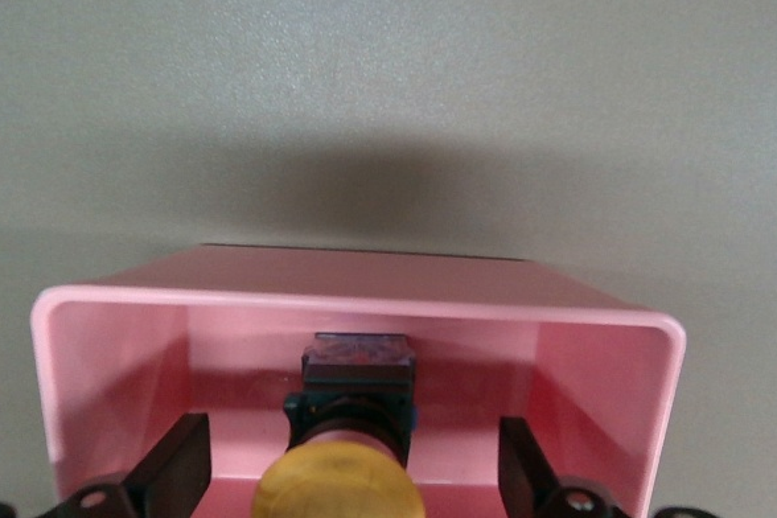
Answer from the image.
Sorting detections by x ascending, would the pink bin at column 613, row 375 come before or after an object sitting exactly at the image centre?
after

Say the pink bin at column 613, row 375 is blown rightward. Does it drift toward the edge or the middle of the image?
the edge

